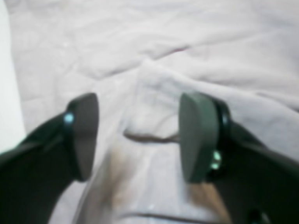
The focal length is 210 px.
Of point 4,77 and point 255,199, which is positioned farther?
point 4,77

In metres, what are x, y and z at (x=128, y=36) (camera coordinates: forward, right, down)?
(0.184, -0.019, -0.064)

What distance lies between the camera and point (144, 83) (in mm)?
165

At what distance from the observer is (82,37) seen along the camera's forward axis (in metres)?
0.186

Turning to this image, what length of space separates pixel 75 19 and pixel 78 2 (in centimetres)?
1.9

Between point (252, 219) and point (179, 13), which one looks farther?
point (179, 13)

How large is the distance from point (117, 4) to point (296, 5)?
0.499ft

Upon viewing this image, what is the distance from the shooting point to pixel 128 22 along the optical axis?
0.188m

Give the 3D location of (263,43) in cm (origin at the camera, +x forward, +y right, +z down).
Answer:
(17.4, 9.1, -5.5)

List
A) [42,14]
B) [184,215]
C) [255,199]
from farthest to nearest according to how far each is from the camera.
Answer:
[42,14], [184,215], [255,199]

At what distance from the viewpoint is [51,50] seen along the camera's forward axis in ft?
0.603

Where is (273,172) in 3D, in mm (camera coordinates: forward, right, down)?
(63, 36, 18)

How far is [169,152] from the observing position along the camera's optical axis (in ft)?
0.502

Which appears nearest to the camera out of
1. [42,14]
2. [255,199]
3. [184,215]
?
[255,199]

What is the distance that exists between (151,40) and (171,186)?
0.388 ft

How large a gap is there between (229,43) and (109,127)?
0.118 metres

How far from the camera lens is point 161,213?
0.458 feet

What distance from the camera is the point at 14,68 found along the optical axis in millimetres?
181

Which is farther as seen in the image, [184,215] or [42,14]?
[42,14]

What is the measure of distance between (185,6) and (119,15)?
0.192 feet

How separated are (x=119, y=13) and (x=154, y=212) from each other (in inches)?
6.54

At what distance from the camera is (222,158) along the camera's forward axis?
8.4cm

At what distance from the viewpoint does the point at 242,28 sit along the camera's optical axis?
0.588 ft
